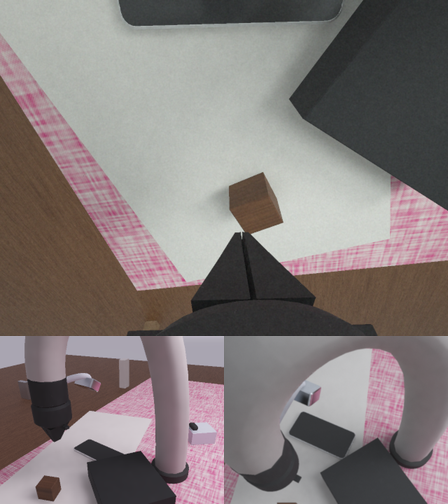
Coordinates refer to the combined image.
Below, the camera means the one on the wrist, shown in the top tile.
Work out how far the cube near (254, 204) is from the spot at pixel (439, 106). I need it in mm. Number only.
142
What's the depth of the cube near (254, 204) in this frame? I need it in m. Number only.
0.211
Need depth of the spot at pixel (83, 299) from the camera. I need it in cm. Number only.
161.4
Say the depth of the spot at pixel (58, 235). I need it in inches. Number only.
50.6
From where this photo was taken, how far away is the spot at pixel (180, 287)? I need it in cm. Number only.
153.9
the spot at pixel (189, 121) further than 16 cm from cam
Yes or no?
Yes
